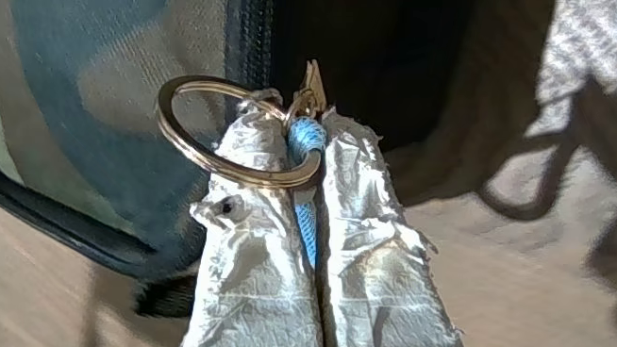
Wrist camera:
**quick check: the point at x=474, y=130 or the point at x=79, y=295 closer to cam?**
The point at x=474, y=130

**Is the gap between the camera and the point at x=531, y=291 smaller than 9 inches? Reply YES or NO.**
NO

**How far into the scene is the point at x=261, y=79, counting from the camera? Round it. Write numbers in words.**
Six inches

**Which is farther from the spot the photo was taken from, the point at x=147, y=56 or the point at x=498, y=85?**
The point at x=498, y=85

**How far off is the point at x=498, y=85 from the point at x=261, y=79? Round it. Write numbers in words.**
Six inches

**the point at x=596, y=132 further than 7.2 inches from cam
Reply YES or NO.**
YES

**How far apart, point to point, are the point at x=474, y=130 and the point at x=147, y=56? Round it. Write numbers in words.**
Seven inches

